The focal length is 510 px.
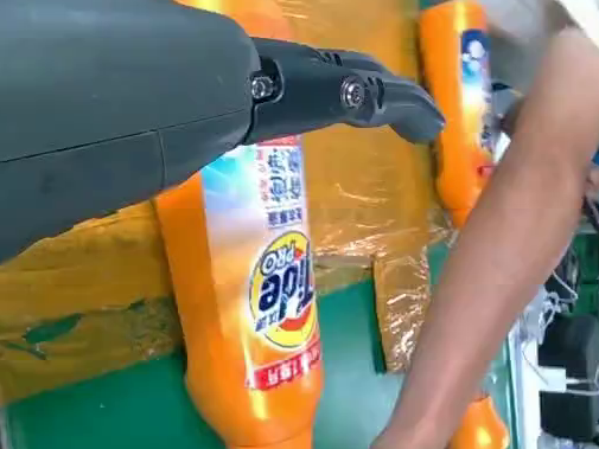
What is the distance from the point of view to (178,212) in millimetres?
271

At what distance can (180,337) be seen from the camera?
0.31 metres

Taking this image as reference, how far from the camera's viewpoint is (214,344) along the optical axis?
267 mm

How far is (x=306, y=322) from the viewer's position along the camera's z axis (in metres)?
0.29

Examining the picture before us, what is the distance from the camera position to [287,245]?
27.9 centimetres

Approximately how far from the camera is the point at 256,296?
0.27m

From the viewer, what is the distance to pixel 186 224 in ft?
0.88

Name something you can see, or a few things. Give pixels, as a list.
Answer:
- yellow sheet [365, 175]

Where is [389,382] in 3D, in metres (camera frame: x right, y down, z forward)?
(0.095, 0.166, 0.523)

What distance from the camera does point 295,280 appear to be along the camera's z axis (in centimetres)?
28.2

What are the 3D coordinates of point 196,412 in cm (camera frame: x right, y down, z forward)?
(-6.3, 11.6, 31.0)
